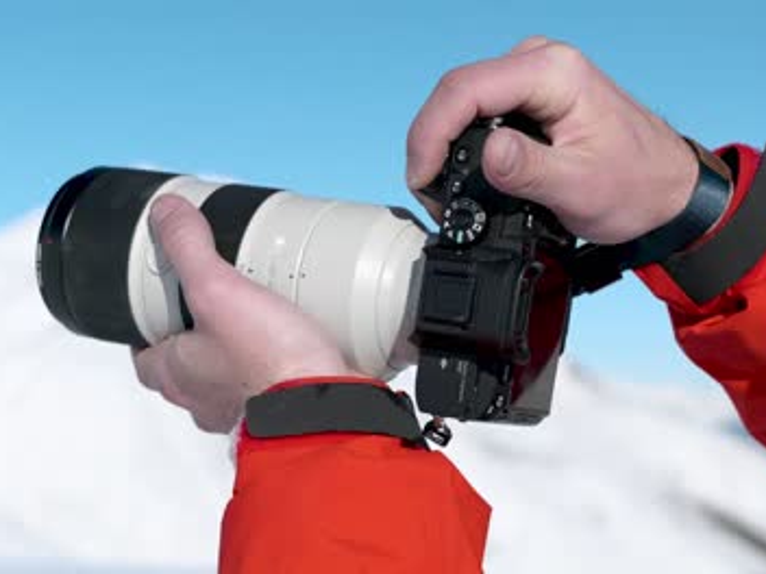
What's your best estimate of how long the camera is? 26.3 centimetres
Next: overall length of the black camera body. 12.8 centimetres
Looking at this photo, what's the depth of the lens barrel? 93.3 centimetres
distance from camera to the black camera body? 78.8 centimetres
